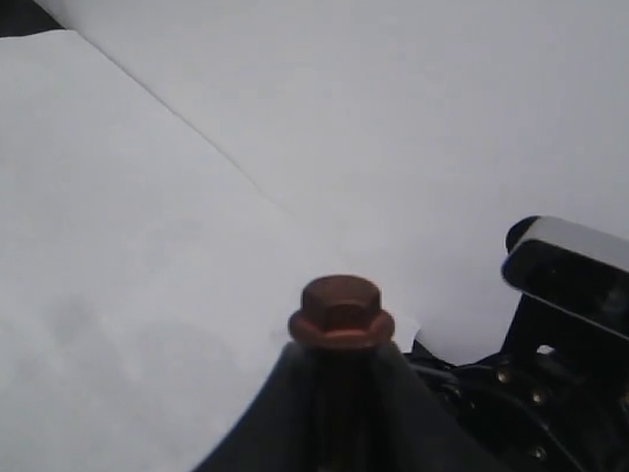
What's the depth of point <170, 416> in this frame? Reply in plain English.
Point <170, 416> is at a depth of 44.1 cm.
Could you estimate how far point <541, 339> is from the camera? Reply in plain English.
The camera depth at point <541, 339> is 22.7 cm.
How far do you reckon point <541, 339> is from point <170, 416>? Reply in plain English.
Point <541, 339> and point <170, 416> are 30.6 cm apart.
